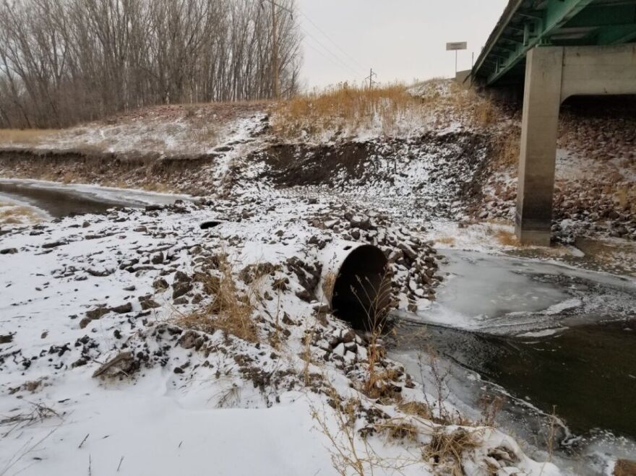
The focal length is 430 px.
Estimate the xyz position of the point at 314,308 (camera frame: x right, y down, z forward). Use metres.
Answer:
(-0.05, 0.95, 5.79)

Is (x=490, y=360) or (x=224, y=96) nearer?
(x=490, y=360)

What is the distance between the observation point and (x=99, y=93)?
32.5m

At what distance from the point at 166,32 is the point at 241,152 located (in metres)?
21.3

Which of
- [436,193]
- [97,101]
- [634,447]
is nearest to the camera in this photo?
[634,447]

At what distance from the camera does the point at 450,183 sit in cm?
1490

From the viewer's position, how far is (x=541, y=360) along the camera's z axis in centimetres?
562

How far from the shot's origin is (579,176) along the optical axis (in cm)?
1252

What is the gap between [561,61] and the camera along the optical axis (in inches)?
382

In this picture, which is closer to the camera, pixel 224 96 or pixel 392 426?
pixel 392 426

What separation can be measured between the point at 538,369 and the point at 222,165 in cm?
1677

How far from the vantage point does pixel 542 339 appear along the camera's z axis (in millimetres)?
6199

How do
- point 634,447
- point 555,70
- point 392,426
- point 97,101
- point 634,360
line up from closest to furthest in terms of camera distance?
point 392,426 < point 634,447 < point 634,360 < point 555,70 < point 97,101

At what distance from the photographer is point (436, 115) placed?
1748 cm

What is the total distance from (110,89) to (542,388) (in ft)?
120

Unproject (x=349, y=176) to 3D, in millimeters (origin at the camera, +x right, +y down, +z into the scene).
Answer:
(1264, -2470, 17172)

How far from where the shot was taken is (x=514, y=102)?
1628cm

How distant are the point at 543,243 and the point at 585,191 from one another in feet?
9.82

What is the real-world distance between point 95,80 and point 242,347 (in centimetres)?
3682

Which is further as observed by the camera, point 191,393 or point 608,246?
point 608,246

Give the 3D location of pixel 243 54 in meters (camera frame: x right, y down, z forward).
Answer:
(-6.97, -17.10, 39.78)

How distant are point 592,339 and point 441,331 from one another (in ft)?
6.94

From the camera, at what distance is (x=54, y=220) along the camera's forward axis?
996 cm
